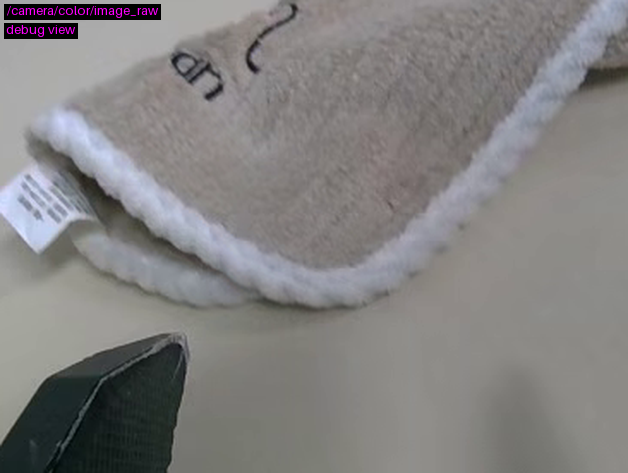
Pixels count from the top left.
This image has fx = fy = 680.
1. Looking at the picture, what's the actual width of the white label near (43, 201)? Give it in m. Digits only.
0.022
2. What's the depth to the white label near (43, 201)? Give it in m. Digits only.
0.186
